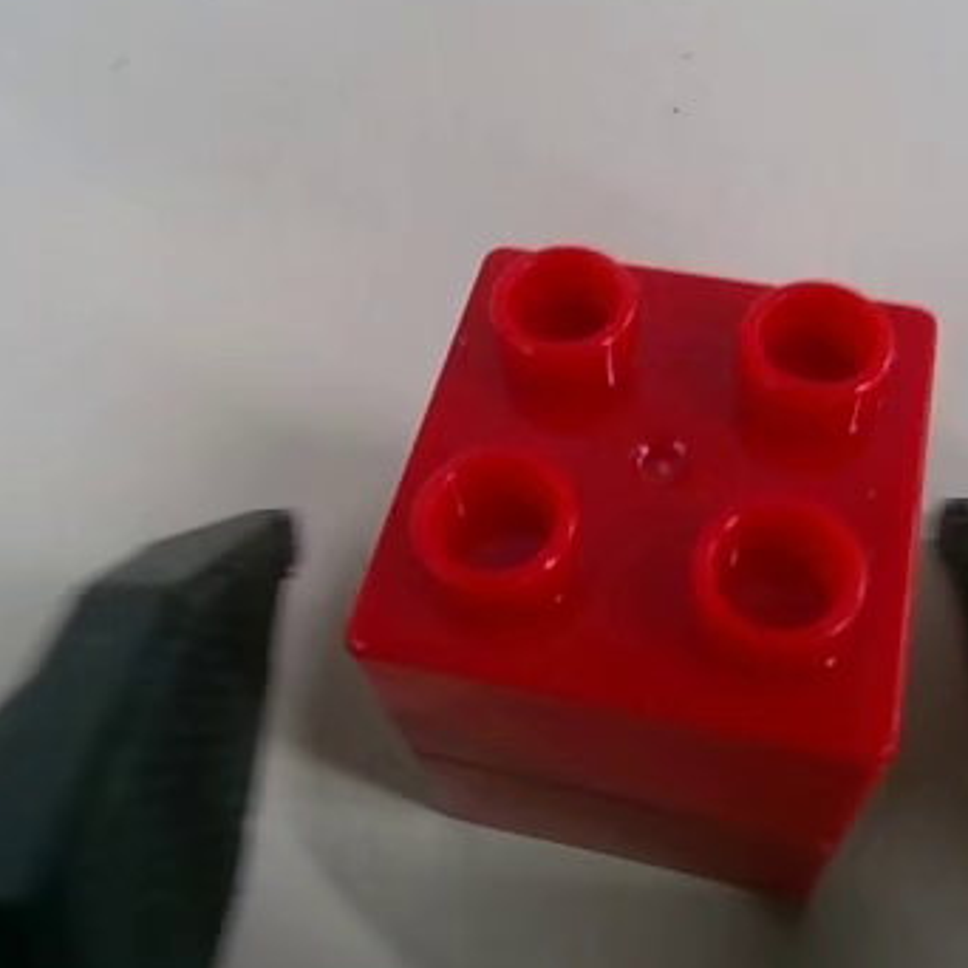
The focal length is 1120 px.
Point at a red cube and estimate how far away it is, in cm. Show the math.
Pixel: (655, 559)
Edge pixels: (398, 490), (909, 616)
Size in pixels = √((909 - 398)² + (616 - 490)²) = 526 px
True size ≈ 3.6 cm
Depth = focal length · true size / size in pixels = 1120 · 3.6 / 526 = 7.7 cm
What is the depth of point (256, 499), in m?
0.118
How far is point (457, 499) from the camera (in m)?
0.075
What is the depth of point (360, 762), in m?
0.106
